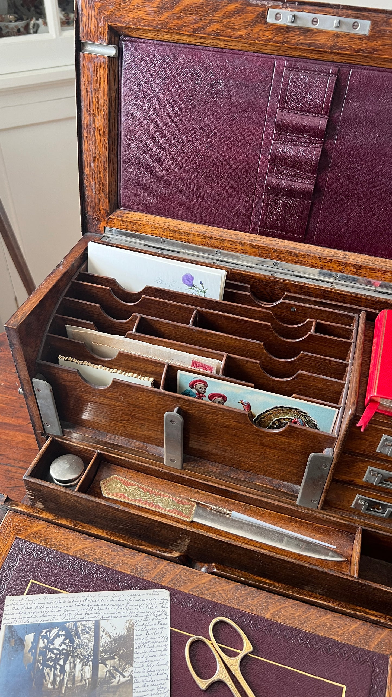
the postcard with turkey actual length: 138 millimetres
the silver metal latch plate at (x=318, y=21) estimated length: 82 millimetres
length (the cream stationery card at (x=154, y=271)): 135 millimetres
